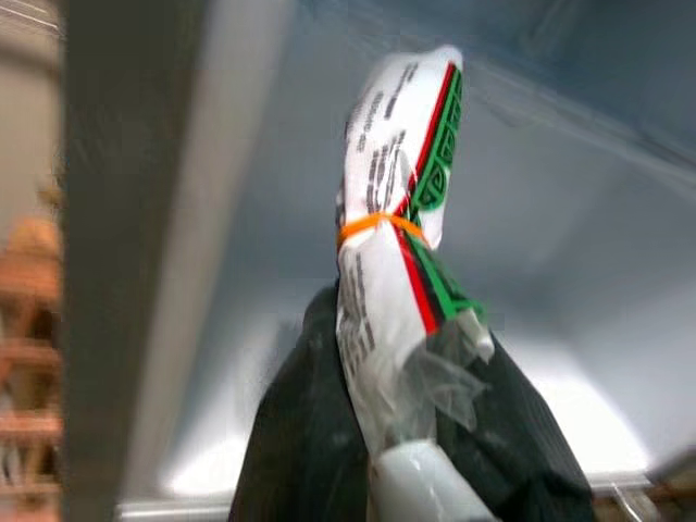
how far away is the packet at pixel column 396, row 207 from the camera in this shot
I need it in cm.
roughly 8.6 centimeters
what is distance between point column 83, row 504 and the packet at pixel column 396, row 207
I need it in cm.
roughly 18.4 centimeters
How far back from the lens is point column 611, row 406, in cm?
roughly 38.2 centimeters
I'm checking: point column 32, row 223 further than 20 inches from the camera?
no
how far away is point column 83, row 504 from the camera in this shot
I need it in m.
roughly 0.178 meters
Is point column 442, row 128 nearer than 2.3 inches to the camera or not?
no
